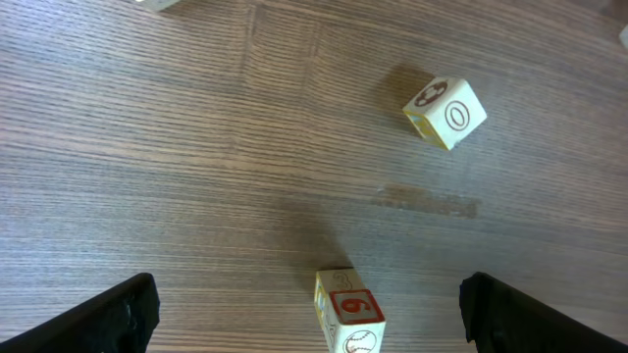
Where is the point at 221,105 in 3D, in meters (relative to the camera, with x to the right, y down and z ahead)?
(-0.054, -0.041, 0.183)

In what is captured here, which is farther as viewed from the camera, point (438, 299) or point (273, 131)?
point (438, 299)

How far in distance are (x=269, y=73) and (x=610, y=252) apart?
35.1cm

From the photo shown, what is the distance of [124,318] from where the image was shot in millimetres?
79

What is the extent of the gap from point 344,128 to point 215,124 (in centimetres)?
7.9

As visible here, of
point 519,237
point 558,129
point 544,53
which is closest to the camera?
point 544,53

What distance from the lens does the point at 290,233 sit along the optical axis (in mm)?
220

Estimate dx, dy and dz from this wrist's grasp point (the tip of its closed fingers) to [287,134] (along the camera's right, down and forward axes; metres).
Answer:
(-0.016, -0.060, 0.101)

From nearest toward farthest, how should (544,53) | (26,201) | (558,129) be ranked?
1. (26,201)
2. (544,53)
3. (558,129)

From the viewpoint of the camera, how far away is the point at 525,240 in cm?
26.9

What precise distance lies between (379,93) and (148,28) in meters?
0.134

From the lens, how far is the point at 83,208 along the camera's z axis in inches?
7.31

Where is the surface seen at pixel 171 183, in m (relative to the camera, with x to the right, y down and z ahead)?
(-0.086, 0.004, 0.191)

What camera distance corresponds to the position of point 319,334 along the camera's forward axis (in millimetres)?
257

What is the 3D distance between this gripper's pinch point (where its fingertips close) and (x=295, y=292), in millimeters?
152

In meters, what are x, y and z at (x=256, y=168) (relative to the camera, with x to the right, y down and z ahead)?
(-0.036, -0.006, 0.199)

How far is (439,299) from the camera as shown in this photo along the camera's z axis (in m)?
0.272

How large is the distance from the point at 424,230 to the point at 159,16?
0.220m

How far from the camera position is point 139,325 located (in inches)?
3.37

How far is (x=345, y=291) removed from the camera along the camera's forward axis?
20.8 centimetres

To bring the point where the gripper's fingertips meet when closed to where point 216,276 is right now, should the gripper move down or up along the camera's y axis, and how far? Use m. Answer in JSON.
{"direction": "down", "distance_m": 0.034}

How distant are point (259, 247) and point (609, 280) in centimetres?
34.7

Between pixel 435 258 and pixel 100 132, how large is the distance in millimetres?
246

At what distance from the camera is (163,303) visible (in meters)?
0.218

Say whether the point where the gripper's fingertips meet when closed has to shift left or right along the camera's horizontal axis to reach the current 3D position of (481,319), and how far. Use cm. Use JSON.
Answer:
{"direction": "right", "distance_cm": 4.8}

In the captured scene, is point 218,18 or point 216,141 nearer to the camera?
point 218,18

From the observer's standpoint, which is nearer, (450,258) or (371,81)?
(371,81)
